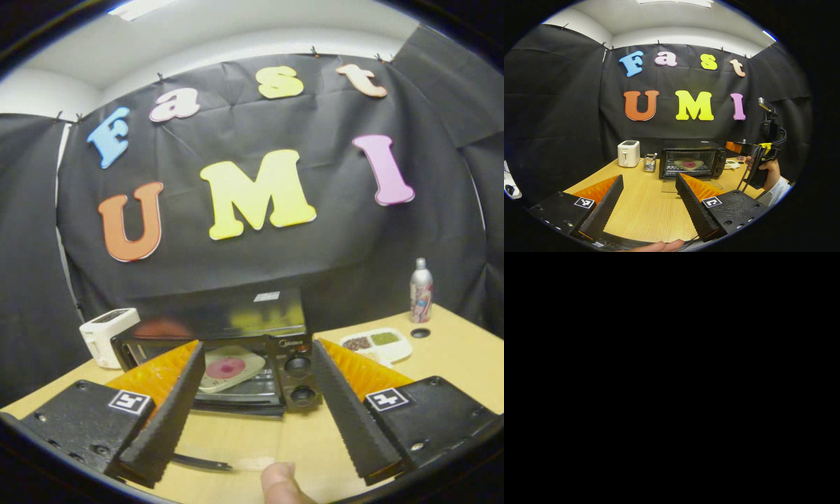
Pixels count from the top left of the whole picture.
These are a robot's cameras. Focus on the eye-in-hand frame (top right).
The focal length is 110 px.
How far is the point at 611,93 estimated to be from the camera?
0.864 metres

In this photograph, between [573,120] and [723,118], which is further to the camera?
[723,118]

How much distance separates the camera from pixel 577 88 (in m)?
0.579

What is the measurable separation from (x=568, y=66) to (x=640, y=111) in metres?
0.776

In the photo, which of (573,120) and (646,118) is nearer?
(573,120)

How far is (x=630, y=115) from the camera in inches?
35.91

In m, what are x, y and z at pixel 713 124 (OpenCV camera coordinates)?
(0.382, -0.017, 0.958)

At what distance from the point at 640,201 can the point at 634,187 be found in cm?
11.0

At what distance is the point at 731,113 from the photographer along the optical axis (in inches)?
37.51

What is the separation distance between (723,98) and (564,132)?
1.367 metres

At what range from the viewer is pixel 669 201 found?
1.118 ft

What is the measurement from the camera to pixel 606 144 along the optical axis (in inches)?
35.61

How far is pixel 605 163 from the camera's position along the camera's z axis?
3.010ft

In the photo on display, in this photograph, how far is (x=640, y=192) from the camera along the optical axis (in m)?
0.391

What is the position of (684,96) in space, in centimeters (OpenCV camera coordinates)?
(12.3, -29.5, 95.9)

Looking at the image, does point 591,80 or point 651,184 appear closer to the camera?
point 651,184

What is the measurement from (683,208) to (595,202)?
0.376 m
